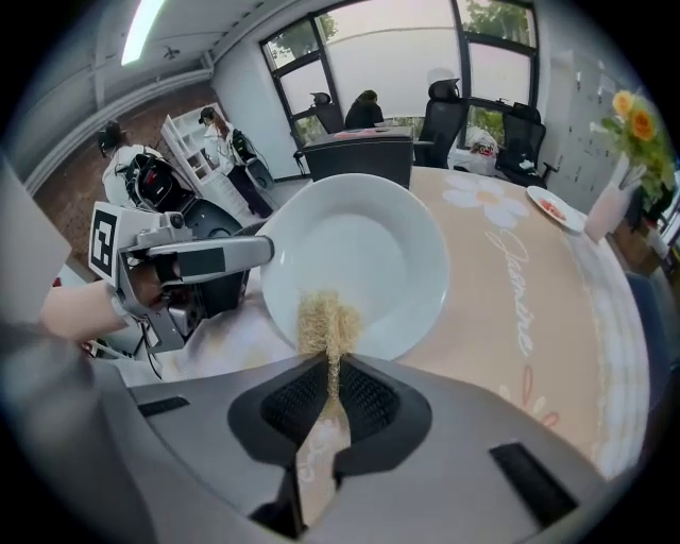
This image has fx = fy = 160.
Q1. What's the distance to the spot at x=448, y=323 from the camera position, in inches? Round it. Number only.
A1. 5

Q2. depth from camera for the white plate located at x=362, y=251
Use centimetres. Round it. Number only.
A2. 12

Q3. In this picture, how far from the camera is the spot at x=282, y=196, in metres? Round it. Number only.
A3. 2.43

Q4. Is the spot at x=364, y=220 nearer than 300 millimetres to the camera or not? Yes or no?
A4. yes

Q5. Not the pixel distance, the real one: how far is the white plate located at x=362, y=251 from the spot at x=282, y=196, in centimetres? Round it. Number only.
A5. 279

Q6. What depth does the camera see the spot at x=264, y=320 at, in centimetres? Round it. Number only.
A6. 17

